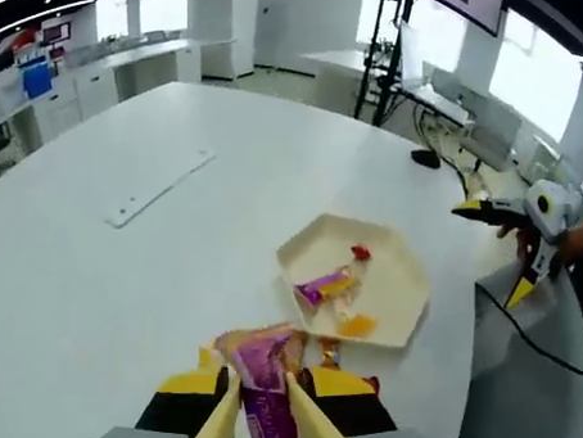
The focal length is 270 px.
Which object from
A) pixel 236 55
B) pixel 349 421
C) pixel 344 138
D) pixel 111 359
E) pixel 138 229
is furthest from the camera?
pixel 236 55

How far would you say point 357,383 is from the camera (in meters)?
0.08

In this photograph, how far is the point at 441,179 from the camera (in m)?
0.65

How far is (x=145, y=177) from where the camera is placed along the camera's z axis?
19.05 inches

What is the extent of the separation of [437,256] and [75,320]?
0.57 m

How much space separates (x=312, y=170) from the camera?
0.57 meters

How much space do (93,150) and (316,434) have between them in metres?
0.76

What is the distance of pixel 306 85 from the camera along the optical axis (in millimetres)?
3953

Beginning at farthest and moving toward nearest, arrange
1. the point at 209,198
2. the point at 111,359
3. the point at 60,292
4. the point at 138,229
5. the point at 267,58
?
the point at 267,58 > the point at 209,198 > the point at 138,229 > the point at 60,292 > the point at 111,359

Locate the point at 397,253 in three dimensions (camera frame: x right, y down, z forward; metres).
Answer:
(0.163, 0.049, 0.391)

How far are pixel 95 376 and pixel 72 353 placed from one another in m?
0.05

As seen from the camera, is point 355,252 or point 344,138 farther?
point 344,138

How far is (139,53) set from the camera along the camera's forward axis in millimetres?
2333

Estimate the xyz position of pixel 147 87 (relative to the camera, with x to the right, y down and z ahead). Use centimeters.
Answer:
(-166.1, -163.7, 265.8)

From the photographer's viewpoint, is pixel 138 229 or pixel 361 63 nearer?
pixel 138 229

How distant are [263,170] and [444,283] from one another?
0.40 m

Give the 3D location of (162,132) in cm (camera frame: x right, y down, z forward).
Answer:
(-33.4, -23.8, 64.0)

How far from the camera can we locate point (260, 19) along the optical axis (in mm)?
3962

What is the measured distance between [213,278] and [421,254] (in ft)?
1.11

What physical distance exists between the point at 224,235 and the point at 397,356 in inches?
11.65

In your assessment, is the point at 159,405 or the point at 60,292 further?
the point at 60,292

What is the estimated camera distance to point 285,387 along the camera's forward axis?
9.3cm

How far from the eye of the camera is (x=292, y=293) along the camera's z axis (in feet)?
1.00
